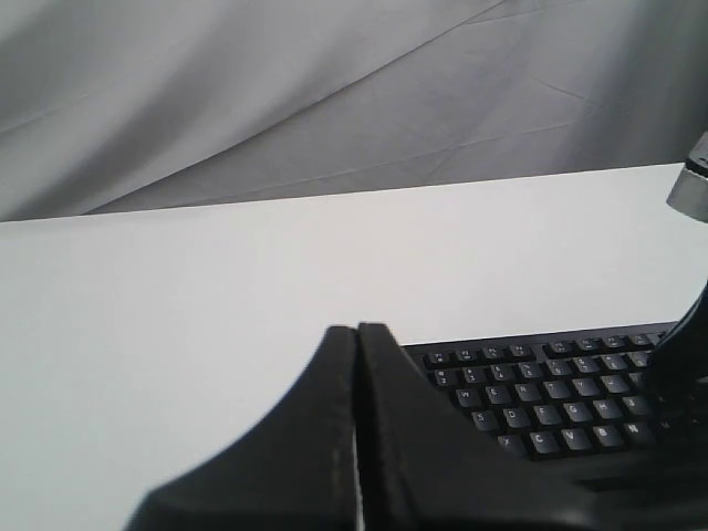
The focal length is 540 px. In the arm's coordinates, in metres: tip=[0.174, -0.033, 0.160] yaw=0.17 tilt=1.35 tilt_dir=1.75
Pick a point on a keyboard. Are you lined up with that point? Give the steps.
Keyboard: pixel (552, 386)
Spot straight below the gripper: below the image
Offset right in the image ~ 0.120 m
Offset up in the image ~ 0.157 m
Image right, in the arm's axes = (cos(yaw), sin(yaw)) = (cos(0.17), sin(0.17)) = (0.986, 0.169)
Image up, in the arm's axes = (-sin(yaw), cos(yaw)) = (-0.169, 0.986)
Move = offset right * image right + offset up * image up = 0.120 * (0.986, 0.169) + 0.157 * (-0.169, 0.986) = (0.092, 0.175) m
Target = tip + move = (0.174, -0.033) + (0.092, 0.175) = (0.266, 0.142) m
Distance to move = sqrt(0.092**2 + 0.175**2) = 0.198 m
Lined up (within 0.02 m)? 0.198 >= 0.02, so no
